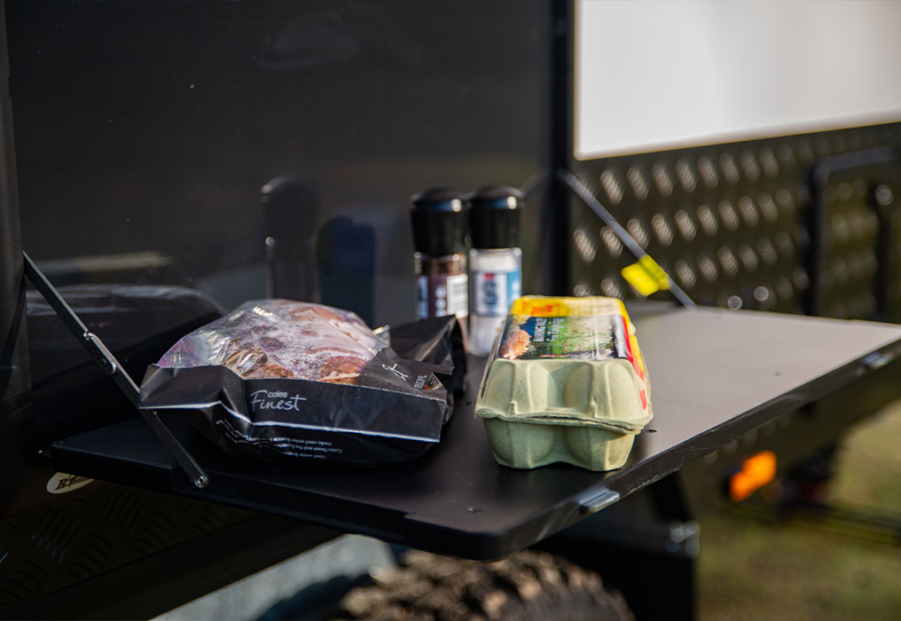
Operator: In the real world, how wide is the grinder black cap near (439, 222) in m?
Robot: Looks like 0.046 m.
Operator: is the pepper grinder near (441, 255) thinner than 0.018 m across
Robot: no
Operator: Range to the grinder black cap near (439, 222) in m?
Robot: The grinder black cap near (439, 222) sits about 1.180 m away.
